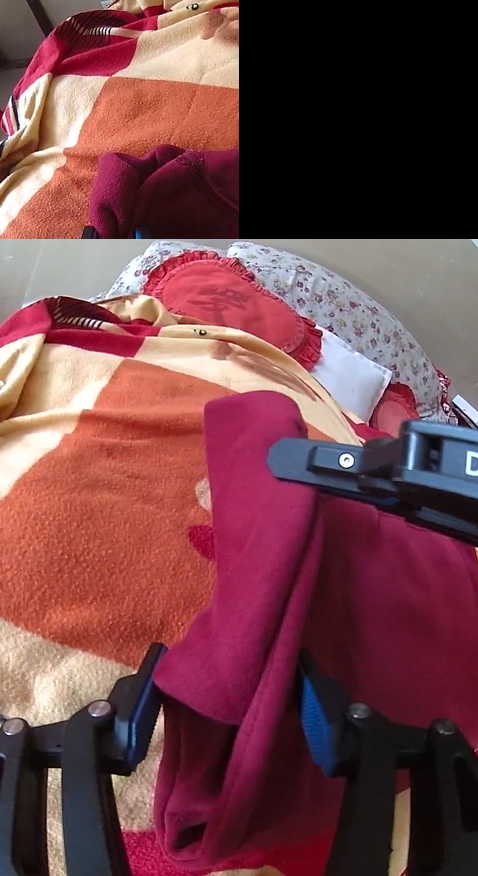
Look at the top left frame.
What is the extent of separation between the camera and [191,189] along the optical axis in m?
0.129

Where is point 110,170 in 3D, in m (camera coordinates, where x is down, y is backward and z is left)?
(0.024, -0.122, 0.004)

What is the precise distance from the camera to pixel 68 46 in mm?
365

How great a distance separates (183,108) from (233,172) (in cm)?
7.9

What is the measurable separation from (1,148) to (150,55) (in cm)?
19.6

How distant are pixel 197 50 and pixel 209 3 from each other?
0.321 ft

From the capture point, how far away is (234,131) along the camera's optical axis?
0.175 m

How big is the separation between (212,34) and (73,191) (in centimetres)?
21.3

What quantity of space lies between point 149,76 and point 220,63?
0.070 m

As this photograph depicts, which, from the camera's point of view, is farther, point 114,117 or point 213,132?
point 114,117

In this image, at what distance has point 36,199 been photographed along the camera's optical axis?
220mm

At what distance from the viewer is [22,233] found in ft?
0.649

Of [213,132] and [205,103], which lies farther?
[205,103]

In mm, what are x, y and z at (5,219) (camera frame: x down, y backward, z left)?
(91, -215, 109)

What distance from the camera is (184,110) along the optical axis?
209 mm

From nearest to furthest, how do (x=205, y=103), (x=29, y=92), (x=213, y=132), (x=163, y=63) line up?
(x=213, y=132), (x=205, y=103), (x=163, y=63), (x=29, y=92)

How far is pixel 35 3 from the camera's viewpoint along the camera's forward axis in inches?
58.01

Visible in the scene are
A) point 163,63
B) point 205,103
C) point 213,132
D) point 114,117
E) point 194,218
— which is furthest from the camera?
point 163,63

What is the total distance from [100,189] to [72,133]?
0.483 feet

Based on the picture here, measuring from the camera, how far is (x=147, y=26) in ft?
1.097

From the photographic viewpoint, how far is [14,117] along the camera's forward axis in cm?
32.3

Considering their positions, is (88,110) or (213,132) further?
(88,110)

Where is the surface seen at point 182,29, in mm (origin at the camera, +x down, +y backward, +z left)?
(-109, -288, -73)
